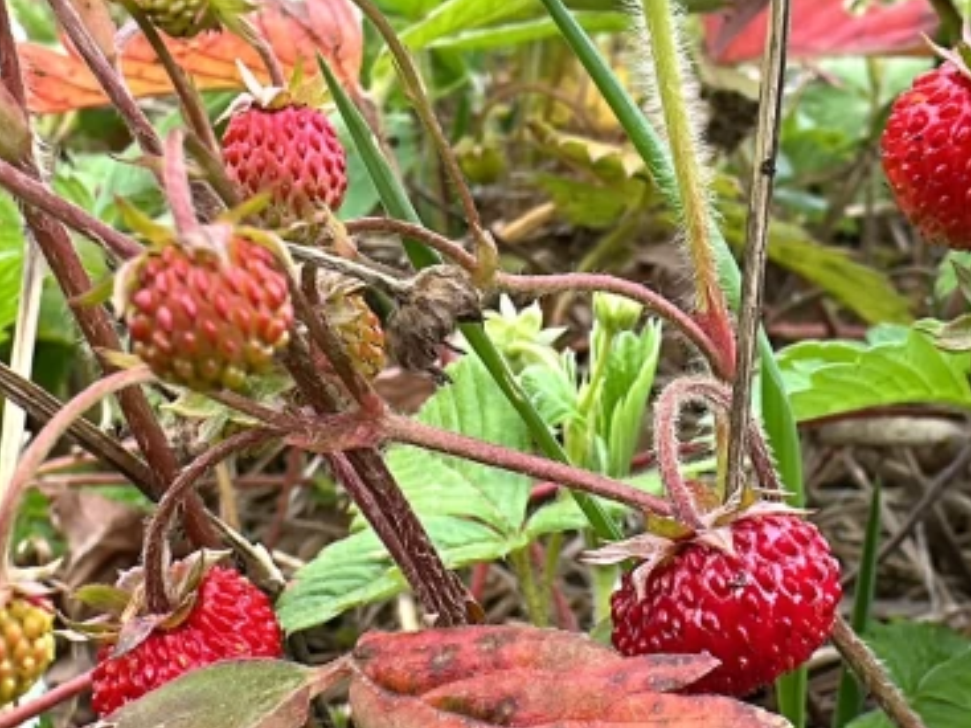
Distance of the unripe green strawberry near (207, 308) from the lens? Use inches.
5.3 inches

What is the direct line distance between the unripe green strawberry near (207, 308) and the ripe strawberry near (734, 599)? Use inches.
1.5 inches

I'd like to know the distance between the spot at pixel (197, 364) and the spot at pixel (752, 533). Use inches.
1.5 inches

